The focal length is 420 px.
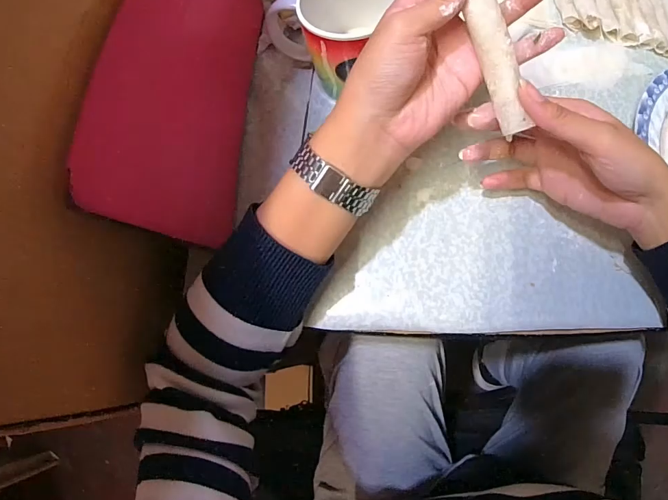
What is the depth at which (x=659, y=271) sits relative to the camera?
23.2 cm

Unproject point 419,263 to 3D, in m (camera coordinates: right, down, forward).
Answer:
(0.062, 0.010, 0.304)

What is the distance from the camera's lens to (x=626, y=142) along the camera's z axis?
19.0 cm

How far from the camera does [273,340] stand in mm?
274

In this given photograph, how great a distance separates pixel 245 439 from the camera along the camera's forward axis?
246 millimetres

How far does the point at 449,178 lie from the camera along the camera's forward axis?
0.313 metres

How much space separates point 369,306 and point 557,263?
0.146 meters

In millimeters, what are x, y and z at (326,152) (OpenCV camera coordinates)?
(-5, -54, 233)

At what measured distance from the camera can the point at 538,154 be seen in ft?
0.841

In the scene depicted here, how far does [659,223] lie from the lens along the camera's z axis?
20.9cm

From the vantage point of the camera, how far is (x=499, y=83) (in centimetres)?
21.1

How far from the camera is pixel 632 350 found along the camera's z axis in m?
0.323

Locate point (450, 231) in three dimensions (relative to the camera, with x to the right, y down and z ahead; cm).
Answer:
(8.7, -1.4, 30.6)

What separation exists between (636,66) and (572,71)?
0.263ft

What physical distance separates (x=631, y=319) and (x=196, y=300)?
0.318 m
